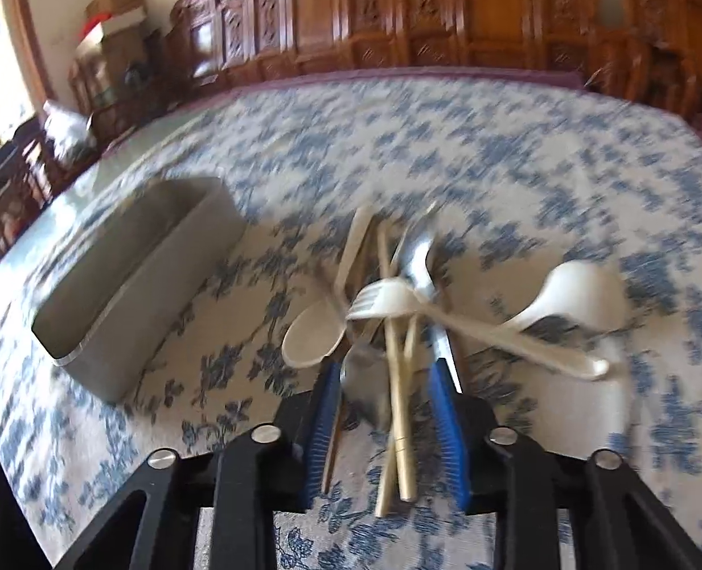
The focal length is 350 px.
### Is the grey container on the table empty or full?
The grey container looks empty.

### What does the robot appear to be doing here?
It seems to be picking up utensils from a pile on the table, perhaps to put them in the container.

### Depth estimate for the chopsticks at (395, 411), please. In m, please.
Approx. 0.151m.

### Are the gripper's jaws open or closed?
They are open.

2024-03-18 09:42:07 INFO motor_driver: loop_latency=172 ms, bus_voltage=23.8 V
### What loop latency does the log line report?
The log line reports a loop latency of 172 ms.

